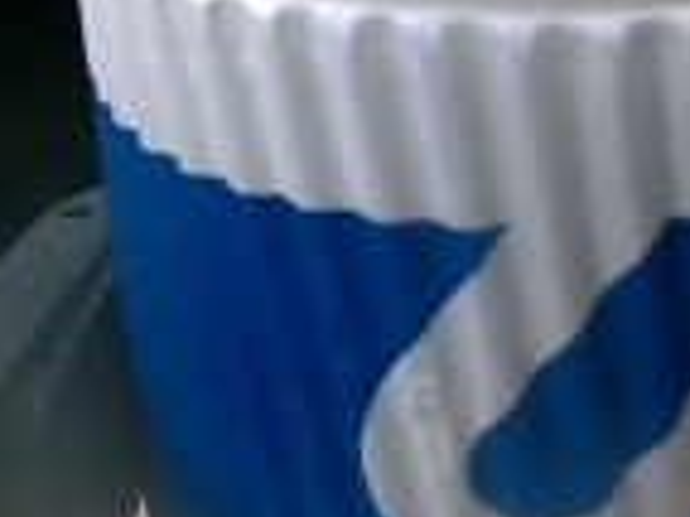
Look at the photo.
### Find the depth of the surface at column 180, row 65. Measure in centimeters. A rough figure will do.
roughly 6 cm

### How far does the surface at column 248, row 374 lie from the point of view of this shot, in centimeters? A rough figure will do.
roughly 6 cm

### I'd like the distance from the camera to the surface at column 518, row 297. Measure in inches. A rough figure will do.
roughly 2 in

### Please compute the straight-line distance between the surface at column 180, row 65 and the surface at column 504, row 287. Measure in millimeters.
roughly 21 mm

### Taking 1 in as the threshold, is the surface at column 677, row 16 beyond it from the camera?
yes

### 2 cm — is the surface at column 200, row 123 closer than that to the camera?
no

